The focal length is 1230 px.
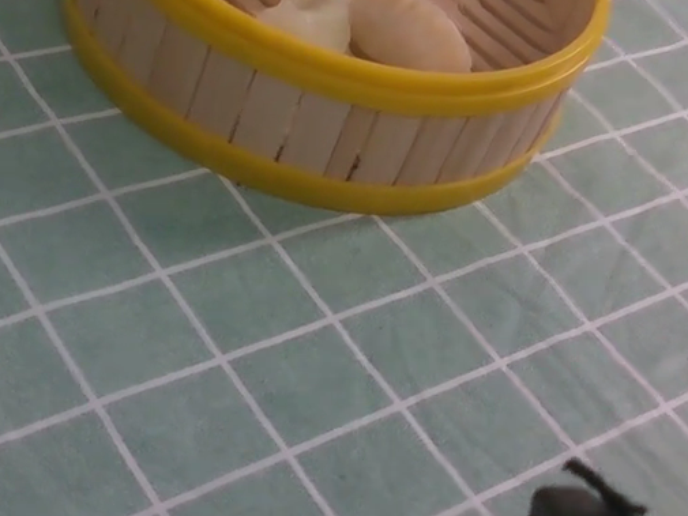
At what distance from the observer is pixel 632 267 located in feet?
1.705

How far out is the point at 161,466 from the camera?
37.6 cm

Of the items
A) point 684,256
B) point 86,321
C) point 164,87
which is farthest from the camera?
point 684,256

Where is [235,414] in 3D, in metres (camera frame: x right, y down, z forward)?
(-0.035, 0.051, 0.400)

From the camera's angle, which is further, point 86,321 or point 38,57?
point 38,57

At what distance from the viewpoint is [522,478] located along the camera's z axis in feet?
1.385

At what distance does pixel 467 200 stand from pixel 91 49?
0.164 meters

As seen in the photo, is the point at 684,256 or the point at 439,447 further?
the point at 684,256

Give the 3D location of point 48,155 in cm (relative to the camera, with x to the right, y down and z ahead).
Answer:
(-11.0, -3.8, 45.2)

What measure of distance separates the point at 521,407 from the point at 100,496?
15.9 cm

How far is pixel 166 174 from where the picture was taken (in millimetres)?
466

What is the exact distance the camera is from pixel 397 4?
19.92 inches

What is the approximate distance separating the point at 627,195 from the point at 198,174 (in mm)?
196

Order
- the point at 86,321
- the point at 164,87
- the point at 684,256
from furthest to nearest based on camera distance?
the point at 684,256 → the point at 164,87 → the point at 86,321

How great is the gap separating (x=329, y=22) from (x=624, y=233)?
153 mm

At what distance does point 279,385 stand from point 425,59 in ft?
0.521

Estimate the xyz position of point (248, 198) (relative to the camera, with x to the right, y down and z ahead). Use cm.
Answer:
(-3.7, -2.3, 47.2)

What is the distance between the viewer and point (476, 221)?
508 mm

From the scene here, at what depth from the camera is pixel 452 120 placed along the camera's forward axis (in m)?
0.456

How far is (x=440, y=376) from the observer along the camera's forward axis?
17.41 inches

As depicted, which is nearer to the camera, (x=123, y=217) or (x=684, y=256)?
(x=123, y=217)

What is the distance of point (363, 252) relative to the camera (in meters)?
0.473

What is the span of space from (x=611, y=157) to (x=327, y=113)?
7.00 inches
